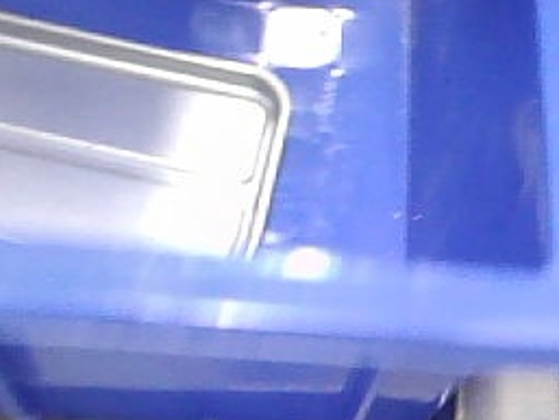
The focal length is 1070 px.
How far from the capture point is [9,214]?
40.3cm

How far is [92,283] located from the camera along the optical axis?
0.710ft

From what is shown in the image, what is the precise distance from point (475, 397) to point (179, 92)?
0.171 m

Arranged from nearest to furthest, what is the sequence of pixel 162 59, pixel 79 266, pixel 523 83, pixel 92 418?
pixel 79 266
pixel 523 83
pixel 92 418
pixel 162 59

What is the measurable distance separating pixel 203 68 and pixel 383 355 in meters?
0.235

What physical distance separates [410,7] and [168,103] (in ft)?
0.378

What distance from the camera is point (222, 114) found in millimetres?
435

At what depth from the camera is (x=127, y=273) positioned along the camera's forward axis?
217 mm

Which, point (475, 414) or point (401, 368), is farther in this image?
point (475, 414)

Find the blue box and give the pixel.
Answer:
(483, 96)

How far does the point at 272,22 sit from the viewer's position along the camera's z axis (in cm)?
46.5

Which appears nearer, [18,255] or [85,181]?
[18,255]

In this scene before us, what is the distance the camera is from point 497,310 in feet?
0.731

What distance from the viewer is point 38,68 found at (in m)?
0.439

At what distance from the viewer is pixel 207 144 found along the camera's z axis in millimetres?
427

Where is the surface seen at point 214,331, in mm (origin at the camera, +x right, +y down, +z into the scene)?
(-13, 25, 220)

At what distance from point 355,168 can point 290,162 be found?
0.026 m

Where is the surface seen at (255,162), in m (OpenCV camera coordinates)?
(-0.009, -0.019, 0.426)
